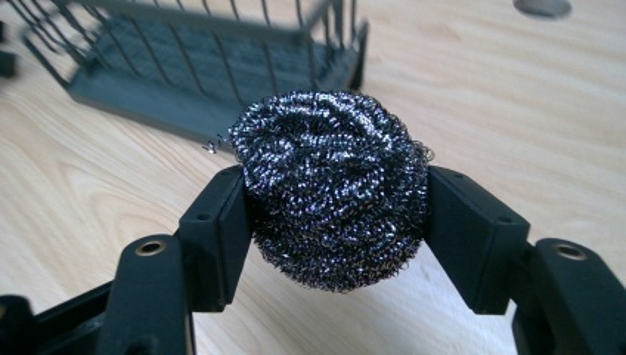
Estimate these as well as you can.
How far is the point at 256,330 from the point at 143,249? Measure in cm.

11.6 cm

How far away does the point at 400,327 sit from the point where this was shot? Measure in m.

0.160 m

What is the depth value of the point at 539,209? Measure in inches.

7.4 in

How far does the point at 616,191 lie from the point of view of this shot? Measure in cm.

19.1 cm

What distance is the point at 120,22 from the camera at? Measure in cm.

27.0 cm

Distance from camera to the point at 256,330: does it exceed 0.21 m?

no

